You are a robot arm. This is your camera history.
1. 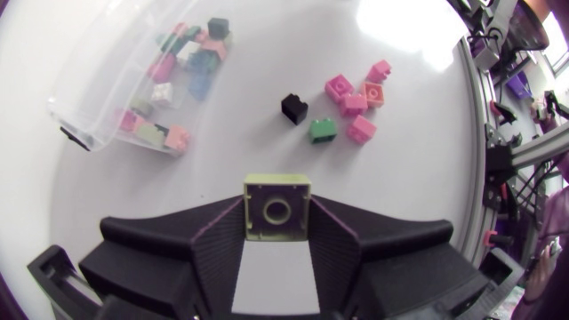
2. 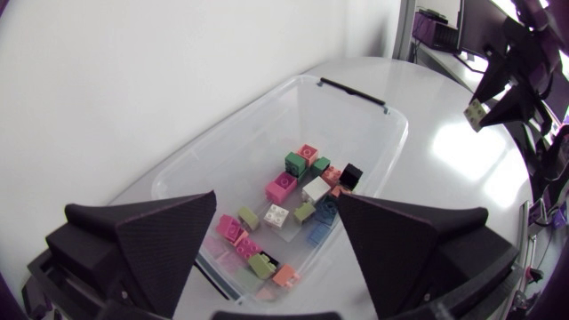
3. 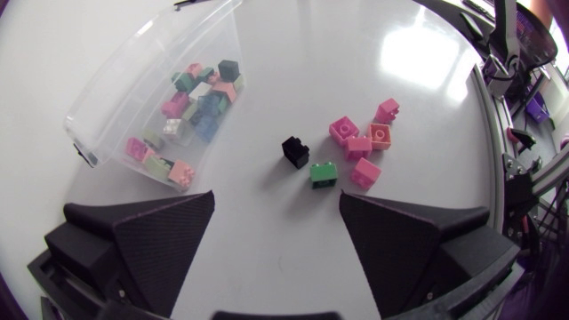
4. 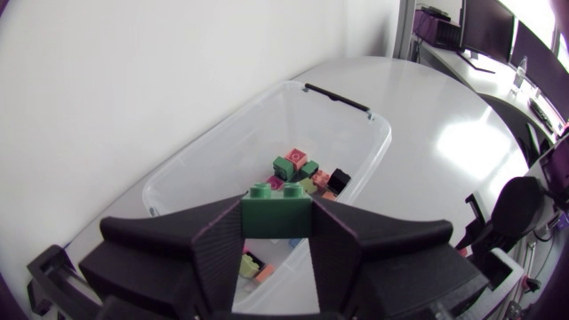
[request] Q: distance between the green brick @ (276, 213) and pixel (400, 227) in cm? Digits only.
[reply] 5.7
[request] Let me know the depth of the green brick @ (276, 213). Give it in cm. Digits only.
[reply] 9.0
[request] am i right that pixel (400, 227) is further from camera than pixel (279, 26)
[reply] no
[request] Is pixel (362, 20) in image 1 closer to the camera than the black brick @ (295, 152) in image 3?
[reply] no
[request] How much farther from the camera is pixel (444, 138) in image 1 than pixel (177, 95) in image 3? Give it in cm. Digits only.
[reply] 5.9
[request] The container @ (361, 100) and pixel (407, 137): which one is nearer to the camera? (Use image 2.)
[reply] container @ (361, 100)
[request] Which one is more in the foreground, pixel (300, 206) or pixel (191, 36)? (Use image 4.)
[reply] pixel (300, 206)
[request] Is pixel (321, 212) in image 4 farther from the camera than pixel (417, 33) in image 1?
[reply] no
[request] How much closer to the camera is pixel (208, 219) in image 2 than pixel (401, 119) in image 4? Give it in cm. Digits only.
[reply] 38.7
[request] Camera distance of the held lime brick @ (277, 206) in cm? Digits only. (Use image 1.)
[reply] 9.1
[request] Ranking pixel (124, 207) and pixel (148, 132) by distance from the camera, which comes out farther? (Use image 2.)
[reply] pixel (148, 132)
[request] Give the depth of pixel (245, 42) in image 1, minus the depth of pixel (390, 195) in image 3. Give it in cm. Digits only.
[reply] 9.5
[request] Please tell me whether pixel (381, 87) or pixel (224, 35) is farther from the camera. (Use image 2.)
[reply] pixel (381, 87)
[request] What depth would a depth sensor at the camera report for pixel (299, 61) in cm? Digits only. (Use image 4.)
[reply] 66.5
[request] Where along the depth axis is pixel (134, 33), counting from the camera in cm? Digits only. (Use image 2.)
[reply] 27.0
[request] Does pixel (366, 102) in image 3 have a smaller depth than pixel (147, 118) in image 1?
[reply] no
